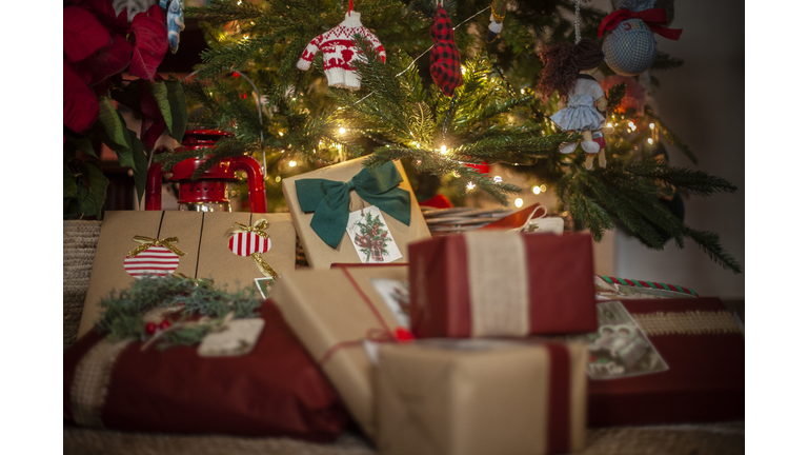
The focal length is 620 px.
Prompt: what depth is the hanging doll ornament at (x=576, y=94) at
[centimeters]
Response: Roughly 83.3 cm.

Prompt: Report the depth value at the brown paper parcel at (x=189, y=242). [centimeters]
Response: Roughly 83.9 cm.

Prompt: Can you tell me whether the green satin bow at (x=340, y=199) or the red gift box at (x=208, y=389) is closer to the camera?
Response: The red gift box.

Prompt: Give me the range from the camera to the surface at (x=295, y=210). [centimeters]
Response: Roughly 87.4 cm.

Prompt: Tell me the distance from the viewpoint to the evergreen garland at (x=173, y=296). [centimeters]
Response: Roughly 68.7 cm.

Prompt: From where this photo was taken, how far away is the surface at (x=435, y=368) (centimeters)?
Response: Roughly 46.6 cm.

